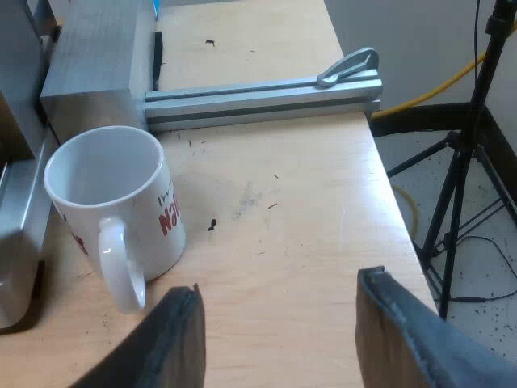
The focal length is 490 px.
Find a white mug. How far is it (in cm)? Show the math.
Pixel: (108, 182)
Endpoints: (82, 133), (165, 271)
Span in the image = √((165 - 82)² + (271 - 133)²) = 161 px
Physical span ≈ 12.1 cm
Distance from the camera = focal length × physical span / span in the image = 490 × 12.1 / 161 = 36.8 cm
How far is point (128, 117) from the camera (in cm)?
44.9
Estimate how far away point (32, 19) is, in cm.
45.1
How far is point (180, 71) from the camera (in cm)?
58.3
